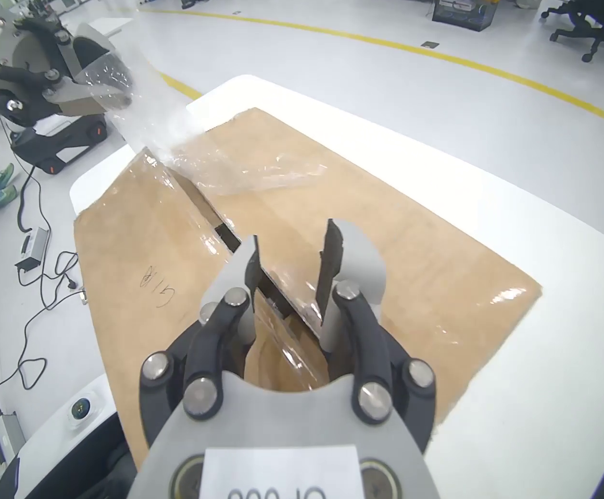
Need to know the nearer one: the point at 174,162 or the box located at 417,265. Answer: The box located at 417,265 is in front.
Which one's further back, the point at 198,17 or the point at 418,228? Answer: The point at 198,17, I'd say.
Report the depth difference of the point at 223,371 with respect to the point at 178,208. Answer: I'd say -0.118 meters.
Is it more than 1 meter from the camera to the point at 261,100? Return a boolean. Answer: false
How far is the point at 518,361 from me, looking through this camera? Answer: The point at 518,361 sits about 0.246 meters away.
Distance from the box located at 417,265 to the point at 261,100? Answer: Estimated: 0.600 meters.
